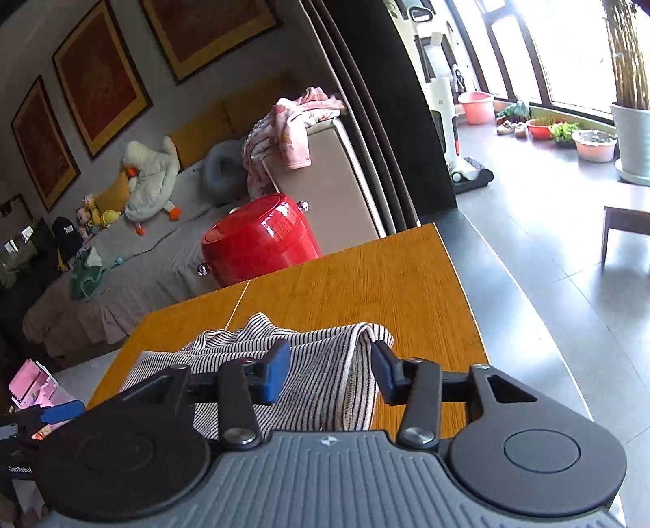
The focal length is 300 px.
Work out how far the spot at x=469, y=64 is from the spot at x=180, y=105.
(1) 135.1in
(2) 277.9in
1
I'm wondering how far the spot at x=354, y=139 is from the spot at x=529, y=340.
(1) 293.0in
(2) 141.0in
(3) 32.7in
(4) 67.9in
3
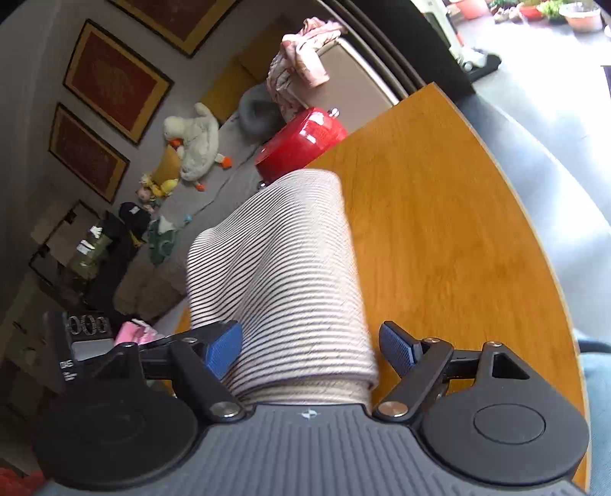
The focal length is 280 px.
Work out how far the spot at x=251, y=78 is from the spot at x=167, y=328.
(1) 57.2in
(2) 104.9in
1
I'm wondering how far the spot at x=162, y=39 is from the spot at x=532, y=178.
(1) 22.2in
(2) 43.7in
(3) 85.8in
3
